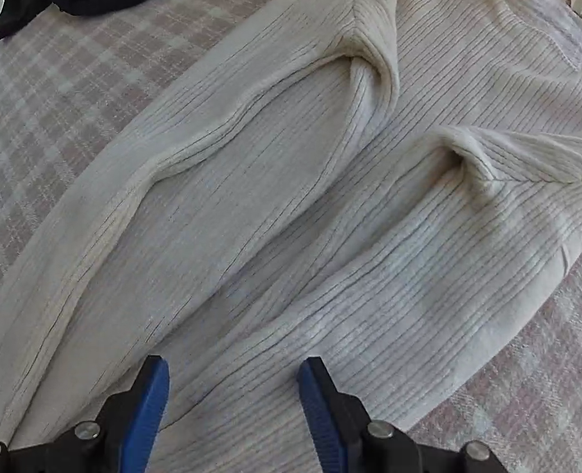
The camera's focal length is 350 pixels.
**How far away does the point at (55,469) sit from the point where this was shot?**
5.2 centimetres

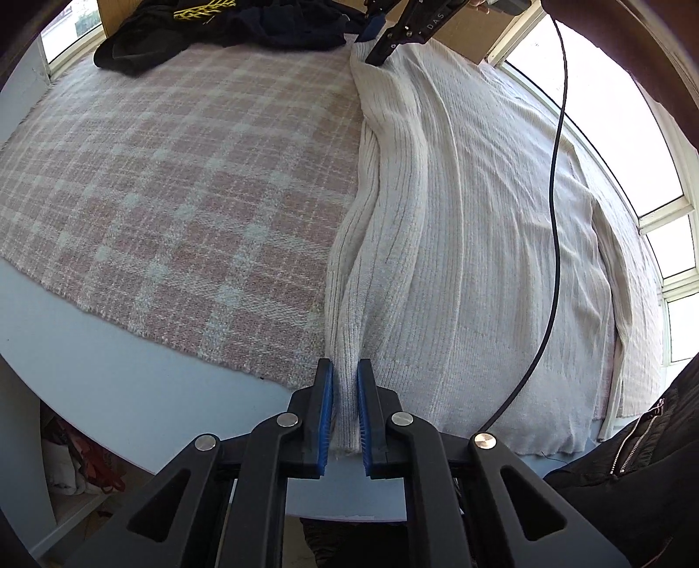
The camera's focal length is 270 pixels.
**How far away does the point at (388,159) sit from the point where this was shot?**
17.0 centimetres

